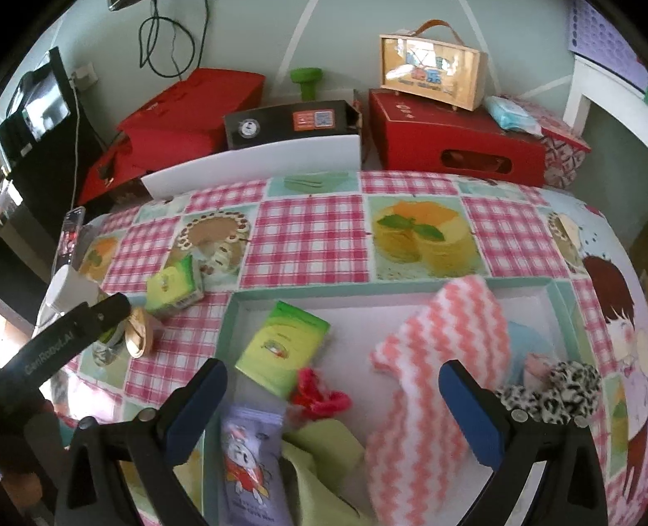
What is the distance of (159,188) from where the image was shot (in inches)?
15.86

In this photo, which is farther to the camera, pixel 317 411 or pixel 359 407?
pixel 359 407

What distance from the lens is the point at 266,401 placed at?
0.168 meters

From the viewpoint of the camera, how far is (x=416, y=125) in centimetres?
34.5

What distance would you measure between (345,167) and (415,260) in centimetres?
20.3

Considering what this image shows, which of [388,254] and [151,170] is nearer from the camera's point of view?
[388,254]

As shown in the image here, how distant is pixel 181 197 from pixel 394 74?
46.4 centimetres

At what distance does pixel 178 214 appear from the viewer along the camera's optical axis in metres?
0.323

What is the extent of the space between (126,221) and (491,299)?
20.37 inches

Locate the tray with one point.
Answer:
[392, 289]

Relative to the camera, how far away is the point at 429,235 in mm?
248

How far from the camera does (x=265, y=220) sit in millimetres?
287

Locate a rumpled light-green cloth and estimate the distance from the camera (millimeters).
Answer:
(326,470), 121 millimeters

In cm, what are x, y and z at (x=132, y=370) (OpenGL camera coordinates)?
(-20.2, -10.6, -19.4)

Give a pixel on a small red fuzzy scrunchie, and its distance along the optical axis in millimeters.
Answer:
[320,398], 140 millimeters

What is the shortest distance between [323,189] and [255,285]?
14.7cm

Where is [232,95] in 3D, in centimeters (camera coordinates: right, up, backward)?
(-17.7, 32.9, -39.4)

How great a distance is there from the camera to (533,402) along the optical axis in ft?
0.294

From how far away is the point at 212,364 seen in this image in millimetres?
92
